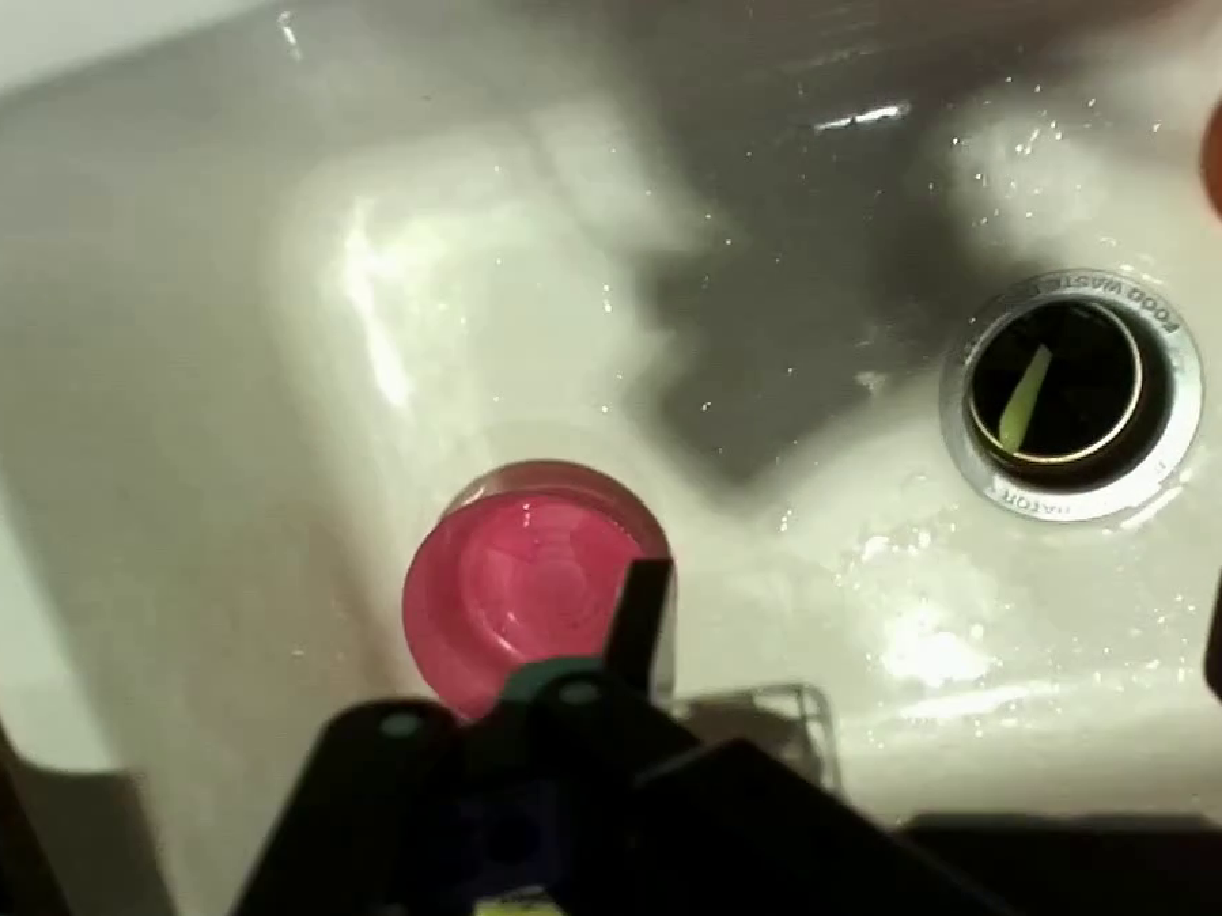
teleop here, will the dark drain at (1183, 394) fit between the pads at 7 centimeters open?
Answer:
No
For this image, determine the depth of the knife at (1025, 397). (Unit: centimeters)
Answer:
45.2 centimeters
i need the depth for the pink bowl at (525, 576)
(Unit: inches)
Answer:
19.0 inches
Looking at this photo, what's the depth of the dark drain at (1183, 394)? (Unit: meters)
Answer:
0.441 meters
